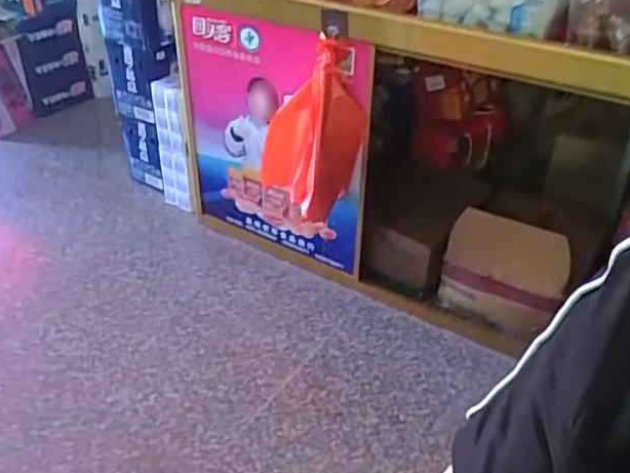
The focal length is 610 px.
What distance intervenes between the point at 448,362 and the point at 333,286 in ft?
1.292

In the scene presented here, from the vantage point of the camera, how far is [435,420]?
133.7 cm

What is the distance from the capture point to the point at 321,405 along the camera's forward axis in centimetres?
135.3

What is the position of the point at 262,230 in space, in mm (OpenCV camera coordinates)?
(-158, -19, 1832)

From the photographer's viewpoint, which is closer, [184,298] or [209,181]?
[184,298]

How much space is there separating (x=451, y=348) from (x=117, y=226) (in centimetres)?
106.1

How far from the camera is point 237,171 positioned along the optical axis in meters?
1.773

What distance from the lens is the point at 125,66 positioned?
202.0cm

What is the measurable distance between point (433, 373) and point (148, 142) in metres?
1.220

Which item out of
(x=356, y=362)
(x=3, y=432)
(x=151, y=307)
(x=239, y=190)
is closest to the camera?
(x=3, y=432)

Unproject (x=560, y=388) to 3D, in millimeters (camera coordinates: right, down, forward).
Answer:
(102, 63, 257)

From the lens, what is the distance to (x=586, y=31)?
3.803 ft

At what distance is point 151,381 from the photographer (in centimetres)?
139.0

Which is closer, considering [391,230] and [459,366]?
[459,366]

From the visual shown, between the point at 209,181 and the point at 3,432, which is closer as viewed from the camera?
the point at 3,432

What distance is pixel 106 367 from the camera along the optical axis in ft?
4.694

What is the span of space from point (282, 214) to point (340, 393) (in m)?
0.557

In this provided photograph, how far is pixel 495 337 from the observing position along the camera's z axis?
158.0cm

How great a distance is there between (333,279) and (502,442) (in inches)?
56.63

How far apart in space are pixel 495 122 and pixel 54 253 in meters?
1.570

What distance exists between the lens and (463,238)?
1.487m

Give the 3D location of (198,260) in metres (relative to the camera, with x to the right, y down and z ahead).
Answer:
(-0.342, 0.069, 1.797)

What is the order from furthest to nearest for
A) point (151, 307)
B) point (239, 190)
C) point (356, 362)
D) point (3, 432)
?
point (239, 190), point (151, 307), point (356, 362), point (3, 432)
